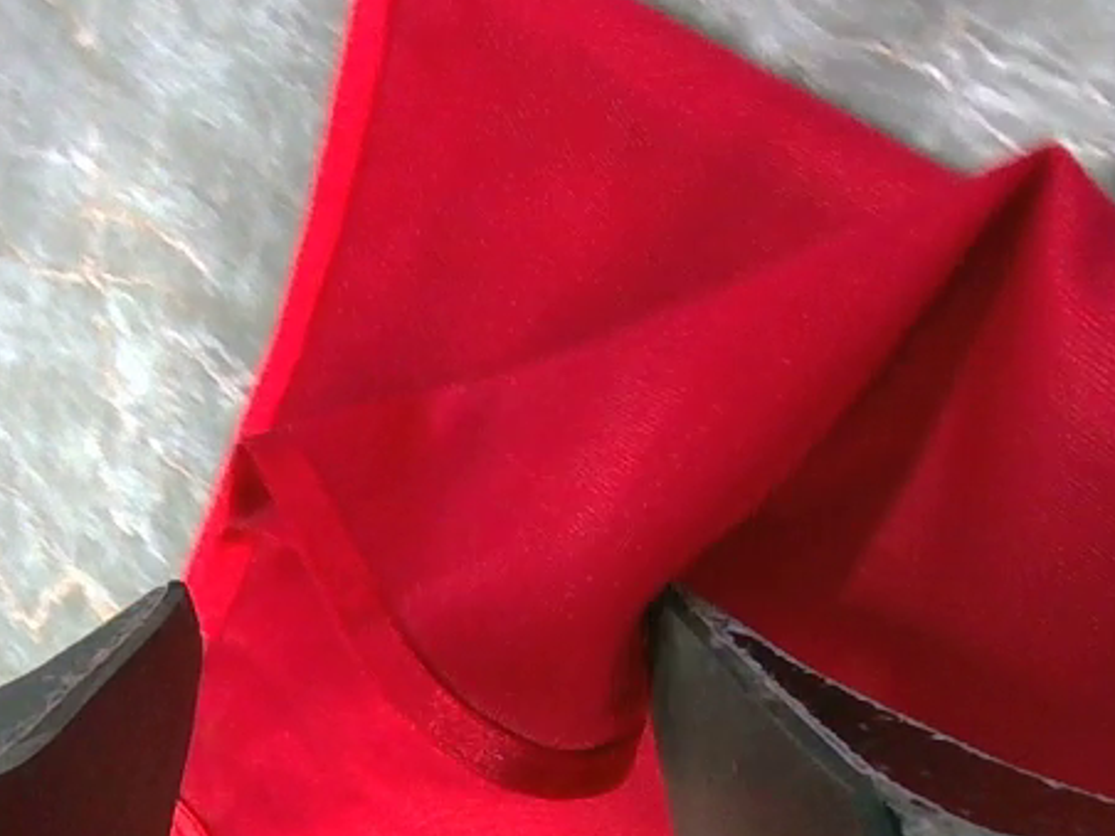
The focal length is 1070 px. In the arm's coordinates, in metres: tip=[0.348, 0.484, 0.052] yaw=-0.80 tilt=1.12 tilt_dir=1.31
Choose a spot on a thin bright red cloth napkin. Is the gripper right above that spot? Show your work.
Thin bright red cloth napkin: at (817, 378)
Spot straight below the gripper: (459, 602)
Gap right in the image ≈ 0.048 m
Gap up in the image ≈ 0.030 m
Image right, in the arm's axes = (cos(yaw), sin(yaw)) = (cos(-0.80), sin(-0.80)) = (0.697, -0.717)
Image up, in the arm's axes = (-sin(yaw), cos(yaw)) = (0.717, 0.697)
Move = gap right × image right + gap up × image up = 0.048 × (0.697, -0.717) + 0.030 × (0.717, 0.697) = (0.055, -0.014) m
New position = tip + move = (0.348, 0.484) + (0.055, -0.014) = (0.403, 0.470) m
Length of the move = √(0.055² + (-0.014)²) = 0.057 m
Lined up (within 0.02 m)? 0.057 ≥ 0.02, so no
